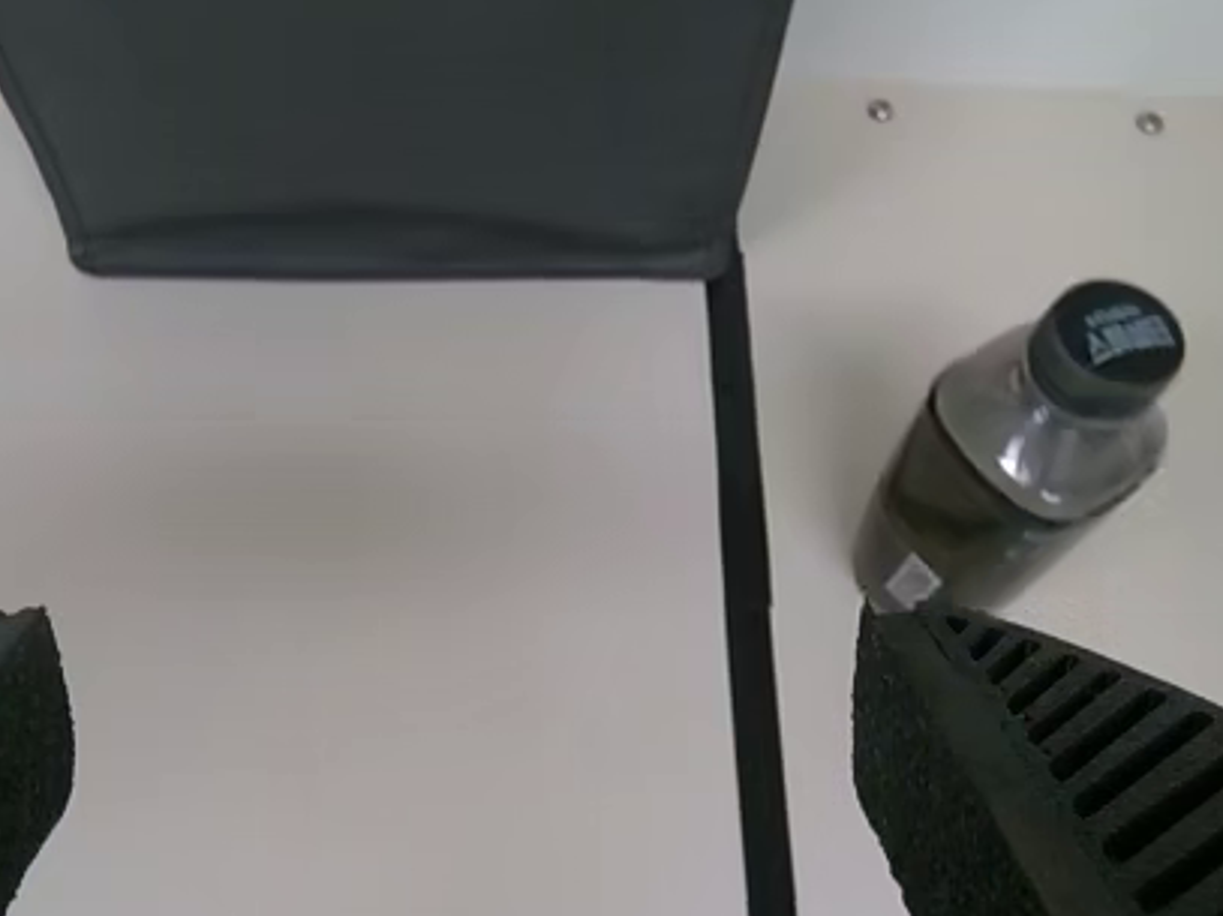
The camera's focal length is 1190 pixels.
* **the bottle at column 1035, row 436 width estimate:** 66 mm.
* **distance from camera to the bottle at column 1035, row 436:** 352 mm.
